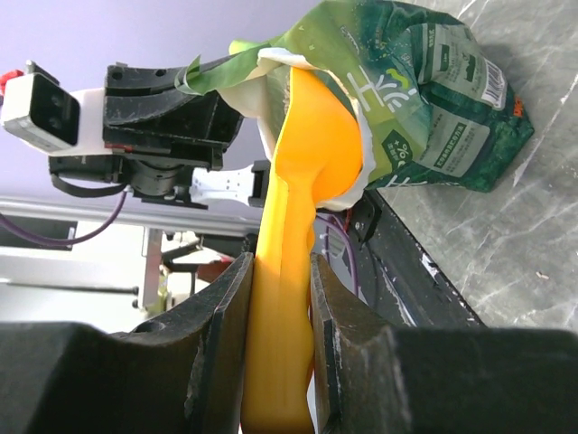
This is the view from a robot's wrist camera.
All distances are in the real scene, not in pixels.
The segment joining the spot at 427,114 and the spot at 404,150 has a length of 3.4cm.
The estimated depth of the spot at 427,114 from the camera is 24.6cm.
Relative to the camera, the spot at 388,208 is deeper than the spot at 271,47 by 22.3cm.
